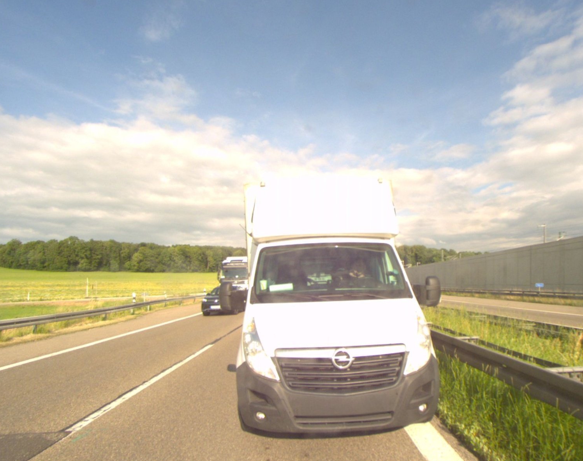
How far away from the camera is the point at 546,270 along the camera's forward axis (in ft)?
115

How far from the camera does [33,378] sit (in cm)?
713

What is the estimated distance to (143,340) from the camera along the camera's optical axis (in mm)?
11757

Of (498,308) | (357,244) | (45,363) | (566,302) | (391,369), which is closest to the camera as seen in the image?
(391,369)

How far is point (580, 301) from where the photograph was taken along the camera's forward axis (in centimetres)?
2273

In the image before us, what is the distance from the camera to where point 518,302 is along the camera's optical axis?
27.0 m

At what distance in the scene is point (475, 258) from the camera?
51.0 metres

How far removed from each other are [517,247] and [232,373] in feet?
152

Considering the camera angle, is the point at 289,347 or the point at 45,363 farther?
the point at 45,363

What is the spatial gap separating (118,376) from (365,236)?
566 centimetres

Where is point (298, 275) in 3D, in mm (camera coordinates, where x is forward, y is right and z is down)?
(5218, 119, 674)

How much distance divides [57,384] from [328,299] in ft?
19.2

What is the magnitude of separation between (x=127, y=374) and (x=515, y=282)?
1778 inches

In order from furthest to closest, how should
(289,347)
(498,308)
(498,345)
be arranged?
(498,308) > (498,345) > (289,347)

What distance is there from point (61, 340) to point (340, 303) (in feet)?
43.7

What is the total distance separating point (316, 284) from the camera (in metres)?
5.13

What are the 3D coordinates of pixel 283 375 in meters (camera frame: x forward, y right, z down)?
(2.91, -0.06, 1.24)

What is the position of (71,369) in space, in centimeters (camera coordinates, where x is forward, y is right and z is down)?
(774, -480, 305)

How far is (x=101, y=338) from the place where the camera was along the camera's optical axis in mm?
12719

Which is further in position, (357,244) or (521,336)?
(521,336)

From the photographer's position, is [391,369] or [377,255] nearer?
[391,369]

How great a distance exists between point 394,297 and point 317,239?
44.6 inches

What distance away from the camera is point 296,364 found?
292 centimetres
